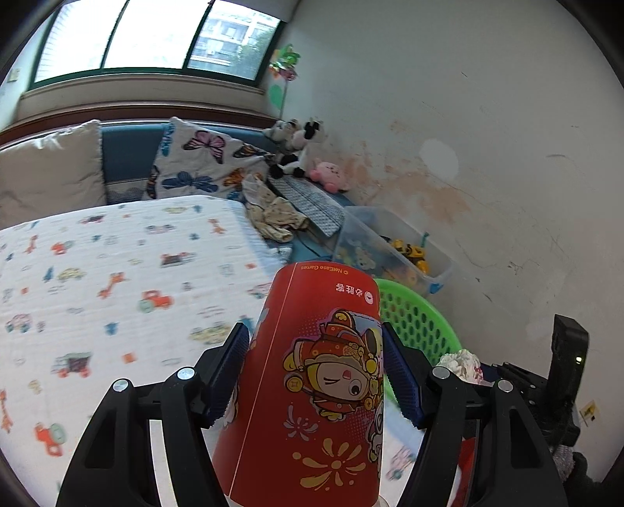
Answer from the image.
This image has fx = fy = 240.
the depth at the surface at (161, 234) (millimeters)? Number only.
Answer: 341
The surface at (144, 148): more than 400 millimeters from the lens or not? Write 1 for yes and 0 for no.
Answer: 1
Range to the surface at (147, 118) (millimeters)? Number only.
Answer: 894
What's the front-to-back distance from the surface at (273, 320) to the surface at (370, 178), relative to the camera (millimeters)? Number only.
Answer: 1007
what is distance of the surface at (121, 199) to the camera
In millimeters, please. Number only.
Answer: 819
